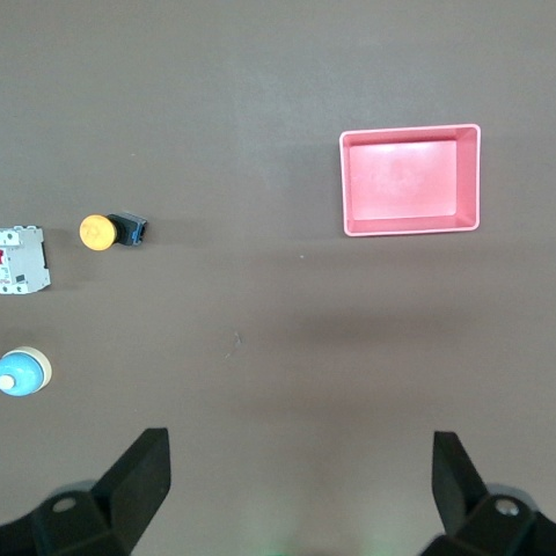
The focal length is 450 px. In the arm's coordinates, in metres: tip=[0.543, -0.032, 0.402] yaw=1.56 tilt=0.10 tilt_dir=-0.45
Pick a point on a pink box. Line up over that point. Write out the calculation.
Pink box: at (411, 181)
Spot straight below the gripper: (337, 261)
Gap right in the image ≈ 0.090 m
Gap up in the image ≈ 0.097 m
Image right, in the arm's axes = (cos(yaw), sin(yaw)) = (cos(1.56), sin(1.56)) = (0.011, 1.000)
Image up, in the arm's axes = (-sin(yaw), cos(yaw)) = (-1.000, 0.011)
Move = gap right × image right + gap up × image up = 0.090 × (0.011, 1.000) + 0.097 × (-1.000, 0.011) = (-0.096, 0.091) m
Target = tip + move = (0.543, -0.032) + (-0.096, 0.091) = (0.447, 0.059) m
Length of the move = √((-0.096)² + 0.091²) = 0.132 m
Already lined up (within 0.02 m)? 0.132 ≥ 0.02, so no
